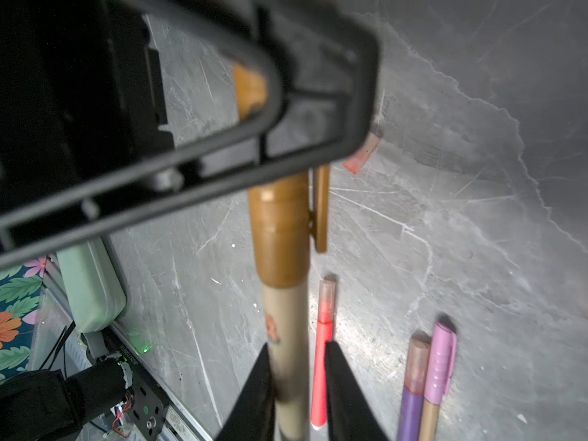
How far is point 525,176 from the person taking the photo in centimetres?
17.4

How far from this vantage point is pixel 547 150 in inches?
6.62

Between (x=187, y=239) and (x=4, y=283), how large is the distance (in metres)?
0.459

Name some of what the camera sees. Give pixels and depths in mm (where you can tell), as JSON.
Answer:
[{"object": "brown pen cap", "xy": [279, 236]}, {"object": "pink-capped pen", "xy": [441, 358], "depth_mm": 193}, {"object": "tan pen", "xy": [286, 324]}]

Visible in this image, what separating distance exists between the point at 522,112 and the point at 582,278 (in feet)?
0.374

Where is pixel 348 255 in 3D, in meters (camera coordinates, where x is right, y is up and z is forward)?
(0.053, -0.031, 0.236)

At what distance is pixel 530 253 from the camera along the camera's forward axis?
0.573ft

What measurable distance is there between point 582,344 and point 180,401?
0.426 m

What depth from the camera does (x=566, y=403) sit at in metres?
0.169

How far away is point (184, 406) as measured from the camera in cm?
34.8

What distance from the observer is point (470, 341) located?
0.194 metres

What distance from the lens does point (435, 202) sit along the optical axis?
0.201 meters

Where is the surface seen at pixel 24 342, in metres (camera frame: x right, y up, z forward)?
(-0.591, -0.249, 0.564)

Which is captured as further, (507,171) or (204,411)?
(204,411)

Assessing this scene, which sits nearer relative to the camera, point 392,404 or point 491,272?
point 491,272

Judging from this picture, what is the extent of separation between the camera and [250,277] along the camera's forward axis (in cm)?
29.0

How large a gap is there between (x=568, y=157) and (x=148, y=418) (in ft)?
1.769

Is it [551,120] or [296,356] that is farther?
[551,120]
